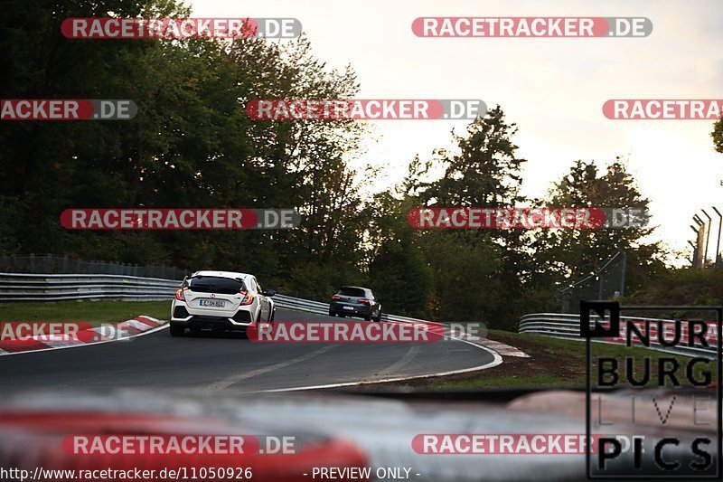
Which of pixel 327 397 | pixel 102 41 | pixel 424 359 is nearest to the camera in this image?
pixel 327 397

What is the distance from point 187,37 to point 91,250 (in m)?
20.6

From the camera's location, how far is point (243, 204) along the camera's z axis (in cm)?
6969

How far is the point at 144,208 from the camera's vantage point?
62.2 metres

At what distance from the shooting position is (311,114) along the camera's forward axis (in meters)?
69.4

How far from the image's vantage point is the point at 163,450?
2752mm

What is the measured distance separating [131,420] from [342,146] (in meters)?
70.7

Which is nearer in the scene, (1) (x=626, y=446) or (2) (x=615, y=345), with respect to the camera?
(1) (x=626, y=446)

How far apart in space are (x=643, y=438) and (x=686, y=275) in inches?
1065

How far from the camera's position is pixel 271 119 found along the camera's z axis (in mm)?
70250

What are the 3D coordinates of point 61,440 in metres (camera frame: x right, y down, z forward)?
(-0.80, 0.53, 2.71)

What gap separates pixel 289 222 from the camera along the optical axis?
75.7m

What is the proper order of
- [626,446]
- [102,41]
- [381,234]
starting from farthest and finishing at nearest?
1. [381,234]
2. [102,41]
3. [626,446]

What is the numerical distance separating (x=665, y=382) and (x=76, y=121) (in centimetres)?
4750

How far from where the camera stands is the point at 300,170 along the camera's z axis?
7344 cm

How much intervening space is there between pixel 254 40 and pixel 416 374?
207ft

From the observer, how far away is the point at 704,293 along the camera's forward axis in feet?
89.2

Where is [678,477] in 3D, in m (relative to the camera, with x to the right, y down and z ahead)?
(0.95, 0.71, 3.06)

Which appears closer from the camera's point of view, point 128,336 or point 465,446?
point 465,446

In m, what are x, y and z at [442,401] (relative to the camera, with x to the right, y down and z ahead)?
(0.31, 0.61, 3.90)

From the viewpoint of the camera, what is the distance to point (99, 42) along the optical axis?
147ft

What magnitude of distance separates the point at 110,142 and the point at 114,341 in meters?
37.7

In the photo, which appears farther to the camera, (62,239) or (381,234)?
(381,234)
